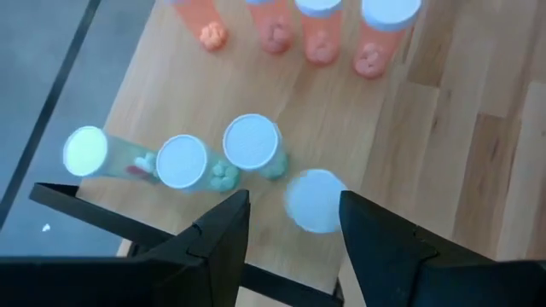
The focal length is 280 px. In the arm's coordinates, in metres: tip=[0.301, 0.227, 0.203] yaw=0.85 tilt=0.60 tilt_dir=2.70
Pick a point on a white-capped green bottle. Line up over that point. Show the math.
White-capped green bottle: pixel (314, 200)
Going straight down, the gripper lands at: (302, 205)
Gap right in the image ≈ 0.005 m
Gap up in the image ≈ 0.002 m
Image right, in the arm's axes = (cos(yaw), sin(yaw)) = (cos(0.85), sin(0.85)) = (0.660, 0.751)
Image up, in the arm's axes = (-sin(yaw), cos(yaw)) = (-0.751, 0.660)
Move = gap right · image right + gap up · image up = 0.005 · (0.660, 0.751) + 0.002 · (-0.751, 0.660) = (0.002, 0.005) m
Goal = tip + move = (0.301, 0.227) + (0.002, 0.005) = (0.303, 0.232) m
Distance to move = √(0.002² + 0.005²) = 0.005 m
Lined up to begin with (within 0.02 m)? 0.005 < 0.02, so yes
